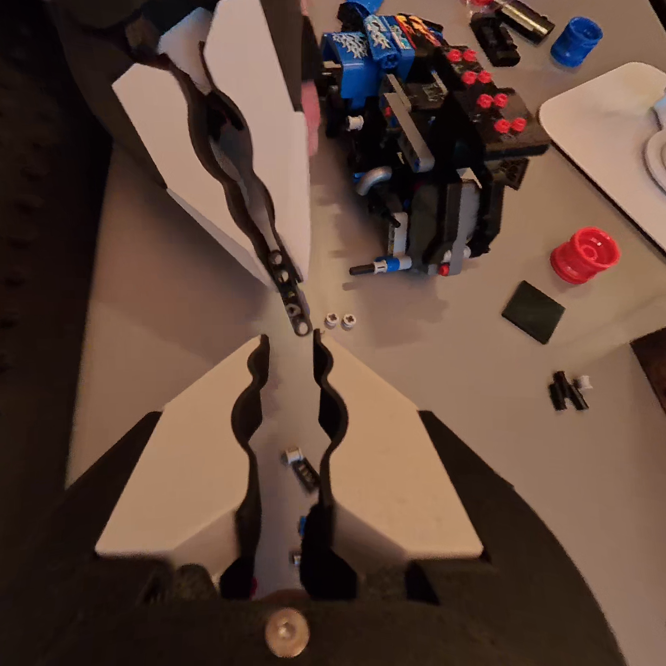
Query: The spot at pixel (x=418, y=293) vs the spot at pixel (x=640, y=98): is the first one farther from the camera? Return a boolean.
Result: False
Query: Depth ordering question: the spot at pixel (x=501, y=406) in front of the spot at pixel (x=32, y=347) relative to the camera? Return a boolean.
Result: False
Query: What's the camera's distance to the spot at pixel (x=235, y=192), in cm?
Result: 16.3
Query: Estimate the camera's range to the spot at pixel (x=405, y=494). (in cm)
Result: 7.2
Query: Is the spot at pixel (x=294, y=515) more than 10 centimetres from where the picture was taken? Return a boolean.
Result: True
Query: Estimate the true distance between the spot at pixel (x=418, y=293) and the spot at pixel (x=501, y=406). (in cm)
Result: 8.2
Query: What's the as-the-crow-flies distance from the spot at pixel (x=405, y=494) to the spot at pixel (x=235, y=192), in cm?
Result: 14.0
